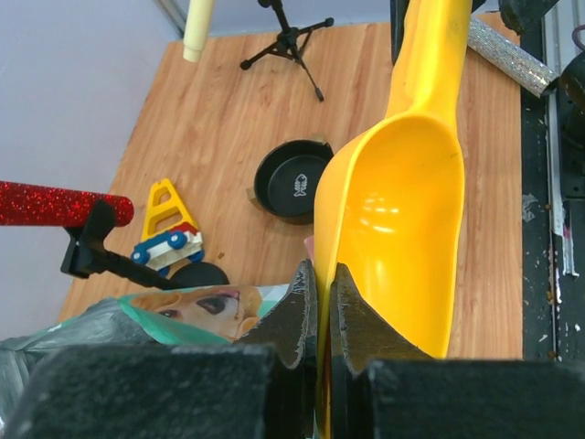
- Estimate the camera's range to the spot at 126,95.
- 798 millimeters
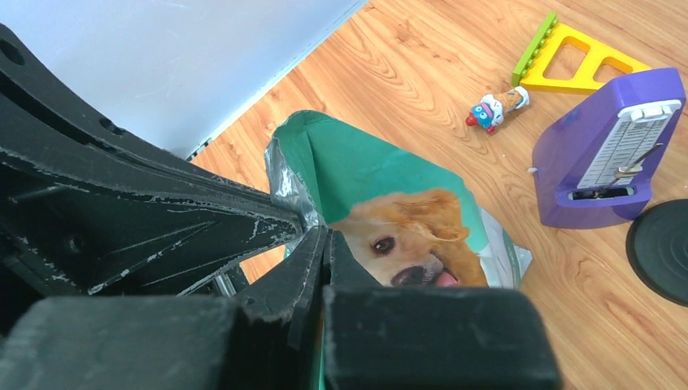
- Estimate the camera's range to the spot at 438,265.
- 184 millimeters
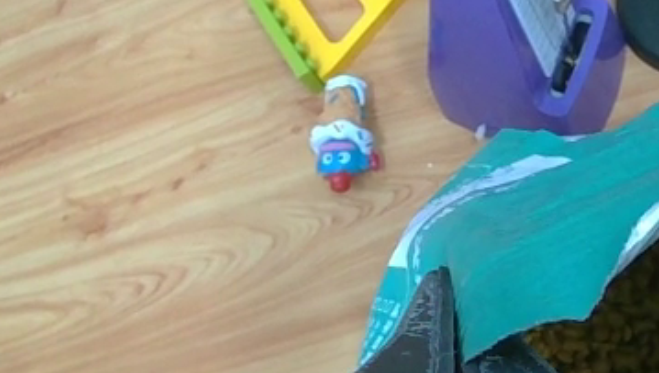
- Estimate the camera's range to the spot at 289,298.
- 541 millimeters
